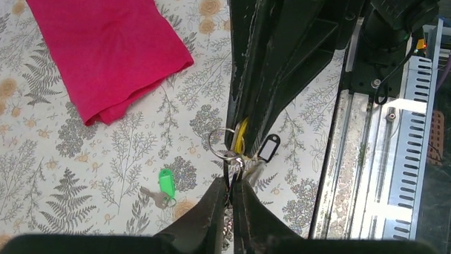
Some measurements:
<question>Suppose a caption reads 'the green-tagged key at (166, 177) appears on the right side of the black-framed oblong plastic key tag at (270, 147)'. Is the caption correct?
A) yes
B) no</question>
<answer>B)</answer>
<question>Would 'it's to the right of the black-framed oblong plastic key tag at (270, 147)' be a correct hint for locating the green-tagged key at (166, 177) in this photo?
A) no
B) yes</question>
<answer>A)</answer>
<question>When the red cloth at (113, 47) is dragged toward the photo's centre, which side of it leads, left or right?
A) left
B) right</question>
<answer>B)</answer>
